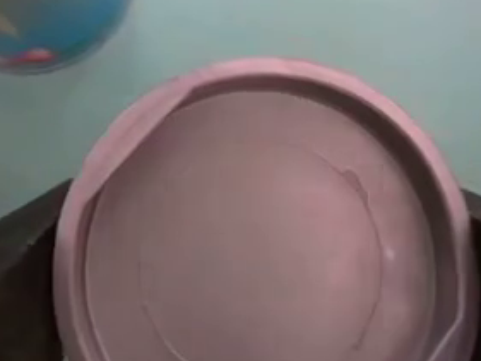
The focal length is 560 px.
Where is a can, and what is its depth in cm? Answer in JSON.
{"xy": [261, 243], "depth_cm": 8.9}
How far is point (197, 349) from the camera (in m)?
0.086
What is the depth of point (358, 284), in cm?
8.8
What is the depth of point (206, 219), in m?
0.089
